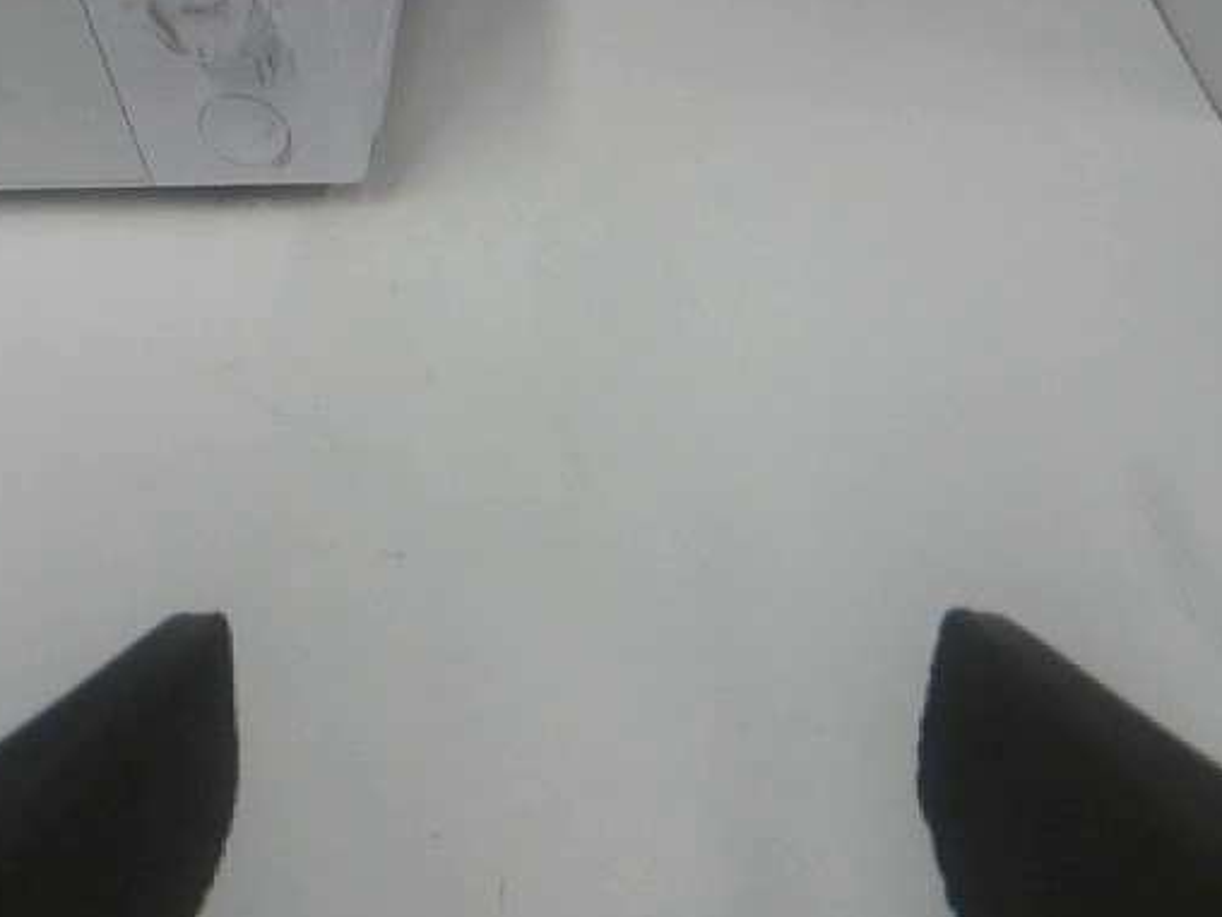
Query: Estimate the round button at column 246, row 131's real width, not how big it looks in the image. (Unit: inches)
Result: 1.4
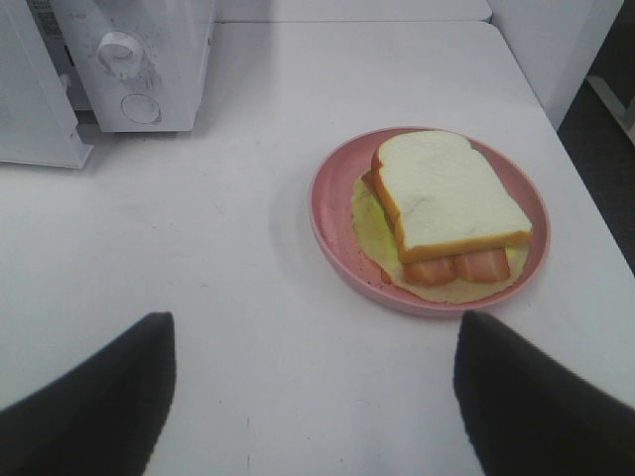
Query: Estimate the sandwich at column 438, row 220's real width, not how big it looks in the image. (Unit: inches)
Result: 5.1
